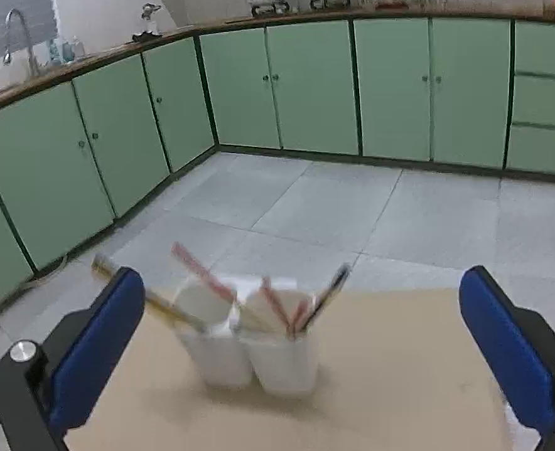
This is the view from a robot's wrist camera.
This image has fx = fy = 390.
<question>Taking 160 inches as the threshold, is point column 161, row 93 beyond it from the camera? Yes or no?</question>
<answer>No</answer>
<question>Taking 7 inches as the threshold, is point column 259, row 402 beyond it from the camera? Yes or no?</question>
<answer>Yes</answer>
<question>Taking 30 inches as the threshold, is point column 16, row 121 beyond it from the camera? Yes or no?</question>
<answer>Yes</answer>
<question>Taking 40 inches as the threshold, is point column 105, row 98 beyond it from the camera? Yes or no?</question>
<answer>Yes</answer>
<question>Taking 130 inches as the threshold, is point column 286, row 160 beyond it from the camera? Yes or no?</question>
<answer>No</answer>
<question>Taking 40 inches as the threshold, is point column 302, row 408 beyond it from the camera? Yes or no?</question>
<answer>No</answer>
